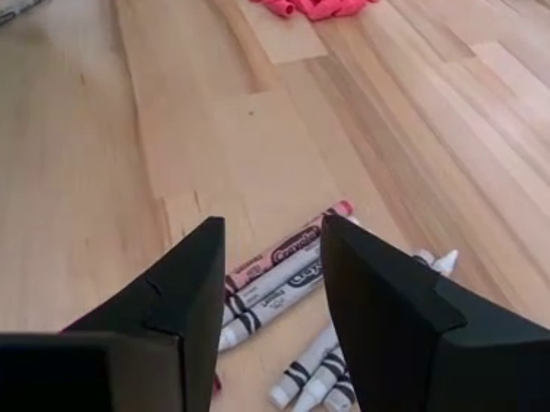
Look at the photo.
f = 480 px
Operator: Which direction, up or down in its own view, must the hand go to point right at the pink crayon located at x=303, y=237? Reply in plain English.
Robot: Shift down.
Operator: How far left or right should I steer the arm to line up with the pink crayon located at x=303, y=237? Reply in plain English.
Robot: It comes to 2.2 centimetres right.
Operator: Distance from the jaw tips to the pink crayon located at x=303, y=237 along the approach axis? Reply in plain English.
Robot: 9.6 centimetres more.
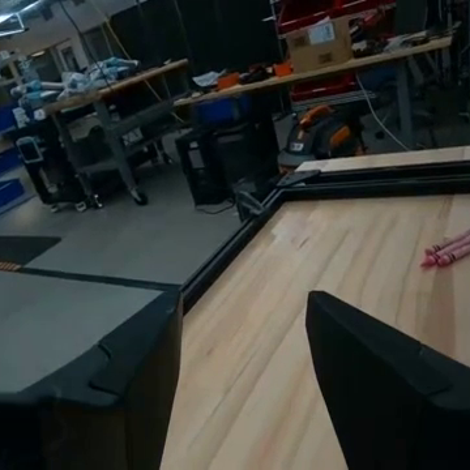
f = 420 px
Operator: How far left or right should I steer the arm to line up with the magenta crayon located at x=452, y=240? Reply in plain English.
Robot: It comes to 25.4 centimetres right.
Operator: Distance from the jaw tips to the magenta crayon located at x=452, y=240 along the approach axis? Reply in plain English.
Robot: 33.7 centimetres more.
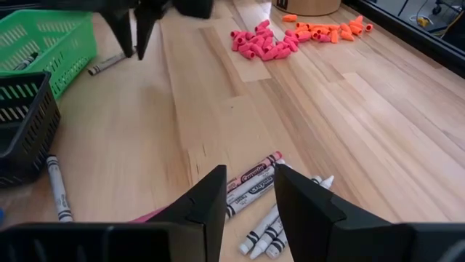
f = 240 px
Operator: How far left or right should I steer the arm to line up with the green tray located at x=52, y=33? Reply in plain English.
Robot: It comes to 28.2 centimetres left.
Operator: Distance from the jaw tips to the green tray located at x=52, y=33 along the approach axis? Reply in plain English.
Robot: 29.0 centimetres more.
